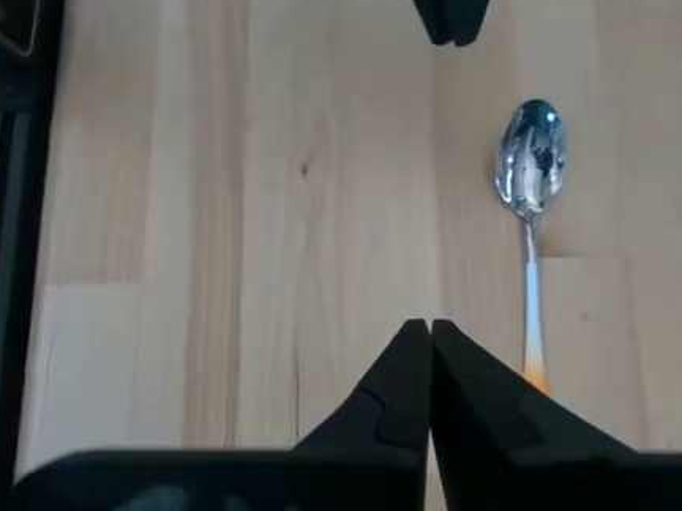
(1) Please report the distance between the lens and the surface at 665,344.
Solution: 23.4 centimetres
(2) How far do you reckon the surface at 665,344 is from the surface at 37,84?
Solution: 33.2 centimetres
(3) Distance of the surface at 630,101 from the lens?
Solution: 25.5 centimetres
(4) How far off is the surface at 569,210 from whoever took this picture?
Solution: 24.7 centimetres
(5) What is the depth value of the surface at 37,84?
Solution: 26.1 centimetres
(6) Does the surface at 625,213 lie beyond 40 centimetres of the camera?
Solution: no
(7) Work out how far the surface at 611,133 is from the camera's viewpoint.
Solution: 25.3 centimetres
